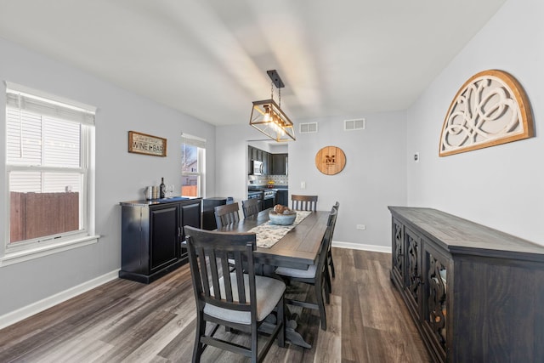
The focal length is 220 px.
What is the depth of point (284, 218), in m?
2.350
